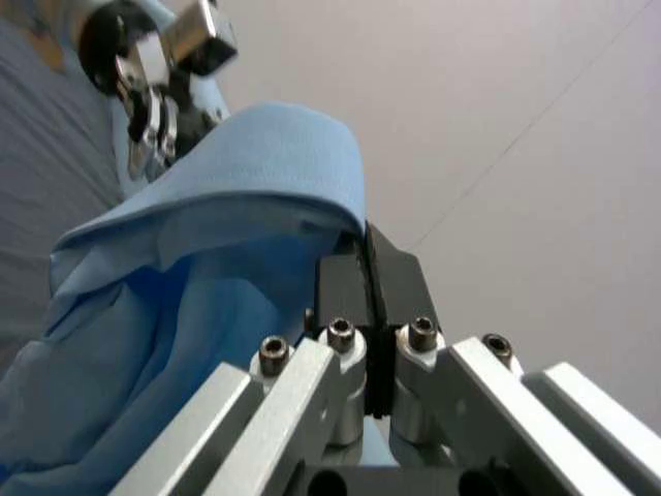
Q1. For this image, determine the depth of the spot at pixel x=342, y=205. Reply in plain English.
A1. Along the camera's viewing axis, the spot at pixel x=342, y=205 is 12.9 cm out.

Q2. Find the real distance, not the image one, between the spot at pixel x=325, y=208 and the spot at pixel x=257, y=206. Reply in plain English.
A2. The distance separating the spot at pixel x=325, y=208 and the spot at pixel x=257, y=206 is roughly 2.6 cm.

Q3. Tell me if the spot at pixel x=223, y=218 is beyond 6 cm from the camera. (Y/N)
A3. Y

